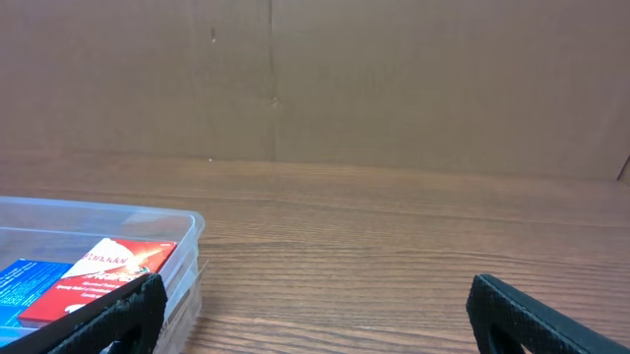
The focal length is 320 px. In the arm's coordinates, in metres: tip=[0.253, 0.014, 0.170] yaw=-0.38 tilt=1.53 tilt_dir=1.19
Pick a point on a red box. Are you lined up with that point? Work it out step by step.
Red box: at (103, 270)
Spot straight below the gripper: below the image
Error right in the image ≈ -0.161 m
Error up in the image ≈ 0.118 m
Image right, in the arm's axes = (cos(yaw), sin(yaw)) = (cos(-0.38), sin(-0.38)) = (0.929, -0.371)
Image up, in the arm's axes = (-sin(yaw), cos(yaw)) = (0.371, 0.929)
Move = error right × image right + error up × image up = -0.161 × (0.929, -0.371) + 0.118 × (0.371, 0.929) = (-0.106, 0.169) m
Target = tip + move = (0.253, 0.014) + (-0.106, 0.169) = (0.147, 0.183) m
Length of the move = √((-0.106)² + 0.169²) = 0.199 m
Lined up (within 0.02 m)? 0.199 ≥ 0.02, so no
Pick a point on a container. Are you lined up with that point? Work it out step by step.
Container: at (187, 236)
Spot straight below the gripper: below the image
Error right in the image ≈ -0.097 m
Error up in the image ≈ 0.133 m
Image right, in the arm's axes = (cos(yaw), sin(yaw)) = (cos(-0.38), sin(-0.38)) = (0.929, -0.371)
Image up, in the arm's axes = (-sin(yaw), cos(yaw)) = (0.371, 0.929)
Move = error right × image right + error up × image up = -0.097 × (0.929, -0.371) + 0.133 × (0.371, 0.929) = (-0.041, 0.160) m
Target = tip + move = (0.253, 0.014) + (-0.041, 0.160) = (0.212, 0.174) m
Length of the move = √((-0.041)² + 0.160²) = 0.165 m
Lined up (within 0.02 m)? 0.165 ≥ 0.02, so no
